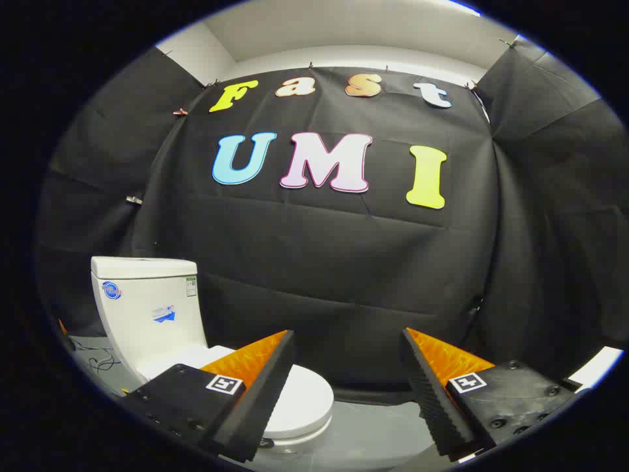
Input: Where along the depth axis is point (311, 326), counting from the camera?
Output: Around 754 millimetres.
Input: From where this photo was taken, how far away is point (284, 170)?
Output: Around 882 millimetres.
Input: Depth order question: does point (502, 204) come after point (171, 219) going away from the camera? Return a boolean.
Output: False
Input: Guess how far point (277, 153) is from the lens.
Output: Around 907 millimetres.
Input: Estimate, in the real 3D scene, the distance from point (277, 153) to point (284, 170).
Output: Around 122 millimetres.
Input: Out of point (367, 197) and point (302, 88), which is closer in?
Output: Point (367, 197).
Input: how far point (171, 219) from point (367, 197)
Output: Around 1038 millimetres.
